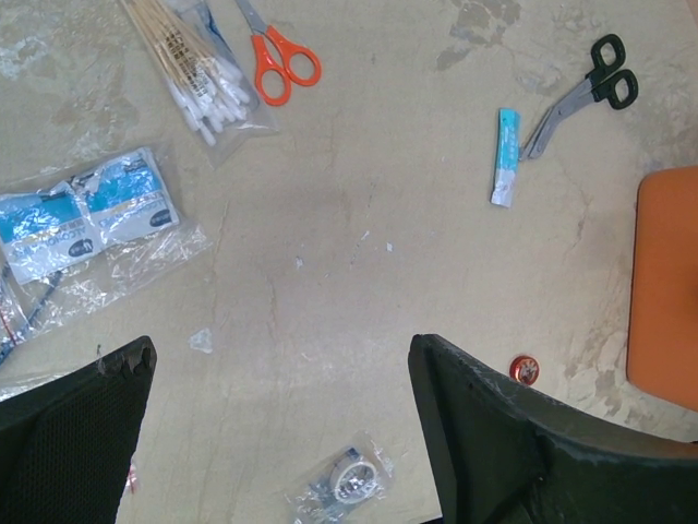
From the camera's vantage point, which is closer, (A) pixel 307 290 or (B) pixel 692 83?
(A) pixel 307 290

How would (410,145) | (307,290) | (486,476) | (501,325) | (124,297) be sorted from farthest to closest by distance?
(501,325)
(410,145)
(307,290)
(124,297)
(486,476)

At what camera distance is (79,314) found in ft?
0.911

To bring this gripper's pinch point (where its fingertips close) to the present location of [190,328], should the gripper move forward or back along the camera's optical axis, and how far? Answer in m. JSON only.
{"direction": "forward", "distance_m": 0.158}

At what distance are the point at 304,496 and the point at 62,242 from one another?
245 millimetres

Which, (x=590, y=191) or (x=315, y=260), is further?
(x=590, y=191)

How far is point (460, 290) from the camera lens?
0.384 meters

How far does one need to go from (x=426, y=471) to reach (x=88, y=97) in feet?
1.204

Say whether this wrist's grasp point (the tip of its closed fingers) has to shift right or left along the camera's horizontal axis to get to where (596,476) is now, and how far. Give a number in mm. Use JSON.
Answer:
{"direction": "right", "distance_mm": 51}

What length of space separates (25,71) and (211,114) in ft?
0.351

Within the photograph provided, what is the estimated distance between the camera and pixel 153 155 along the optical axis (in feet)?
0.939

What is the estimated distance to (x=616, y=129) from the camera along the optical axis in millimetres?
433

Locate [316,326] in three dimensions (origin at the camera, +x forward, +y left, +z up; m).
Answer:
(0.339, 0.024, -0.047)

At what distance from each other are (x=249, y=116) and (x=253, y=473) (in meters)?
0.248

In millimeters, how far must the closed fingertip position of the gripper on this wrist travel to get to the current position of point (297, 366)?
196

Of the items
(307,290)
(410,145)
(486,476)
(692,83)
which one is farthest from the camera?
(692,83)

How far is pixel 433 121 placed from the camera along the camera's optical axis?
0.362m

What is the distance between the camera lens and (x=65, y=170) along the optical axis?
0.266 meters

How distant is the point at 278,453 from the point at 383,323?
0.122 m

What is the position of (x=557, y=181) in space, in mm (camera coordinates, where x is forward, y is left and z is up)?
(413, -177, 68)

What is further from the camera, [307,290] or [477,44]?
[477,44]

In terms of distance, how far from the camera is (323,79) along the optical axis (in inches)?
12.86

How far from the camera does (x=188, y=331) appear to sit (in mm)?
304

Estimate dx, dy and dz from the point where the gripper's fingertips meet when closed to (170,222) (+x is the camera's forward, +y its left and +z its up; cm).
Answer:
(14.0, 9.4, 5.1)

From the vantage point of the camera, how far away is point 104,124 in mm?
276

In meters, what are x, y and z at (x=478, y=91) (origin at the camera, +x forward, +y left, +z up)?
(0.375, -0.100, 0.134)

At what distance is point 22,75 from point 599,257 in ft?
1.520
